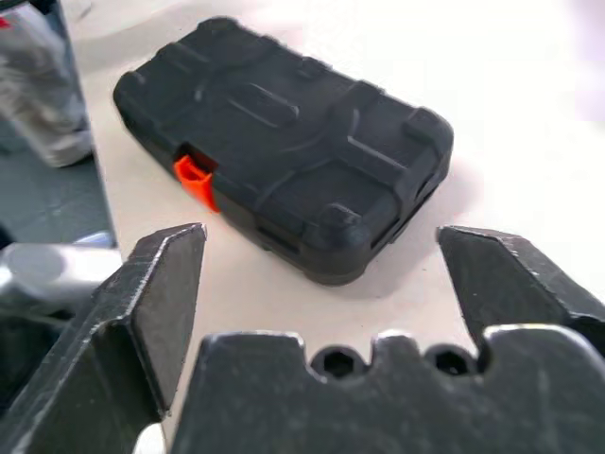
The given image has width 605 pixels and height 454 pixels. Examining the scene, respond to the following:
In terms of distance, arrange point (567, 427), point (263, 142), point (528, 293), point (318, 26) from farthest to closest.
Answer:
point (318, 26), point (263, 142), point (528, 293), point (567, 427)

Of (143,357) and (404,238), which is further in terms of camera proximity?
(404,238)

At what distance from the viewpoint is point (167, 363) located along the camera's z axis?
70 millimetres

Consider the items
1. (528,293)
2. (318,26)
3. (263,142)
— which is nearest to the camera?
(528,293)

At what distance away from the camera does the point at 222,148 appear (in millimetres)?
224

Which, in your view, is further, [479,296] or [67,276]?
[67,276]

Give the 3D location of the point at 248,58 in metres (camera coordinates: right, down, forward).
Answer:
(-0.035, -0.118, 0.264)

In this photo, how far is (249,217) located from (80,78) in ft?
0.851

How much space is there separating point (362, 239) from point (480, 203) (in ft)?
0.278

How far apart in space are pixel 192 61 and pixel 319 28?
14.5 cm

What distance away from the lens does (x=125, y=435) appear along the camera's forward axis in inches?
2.50

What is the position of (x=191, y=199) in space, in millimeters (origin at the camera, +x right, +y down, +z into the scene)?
(-76, -19, 267)

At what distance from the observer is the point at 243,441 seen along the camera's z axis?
1.66 inches

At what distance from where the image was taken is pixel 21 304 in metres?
0.390

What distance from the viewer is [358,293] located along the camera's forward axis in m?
0.216

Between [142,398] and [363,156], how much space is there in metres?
0.174

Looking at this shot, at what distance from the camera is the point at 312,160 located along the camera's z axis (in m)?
0.213

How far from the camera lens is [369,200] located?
0.200 metres

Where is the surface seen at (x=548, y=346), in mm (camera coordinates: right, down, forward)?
(35, 17, 52)

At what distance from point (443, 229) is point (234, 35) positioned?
0.796 ft

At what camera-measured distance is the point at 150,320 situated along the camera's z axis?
0.211 feet

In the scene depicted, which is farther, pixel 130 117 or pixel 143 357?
pixel 130 117

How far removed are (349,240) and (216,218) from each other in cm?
10.4
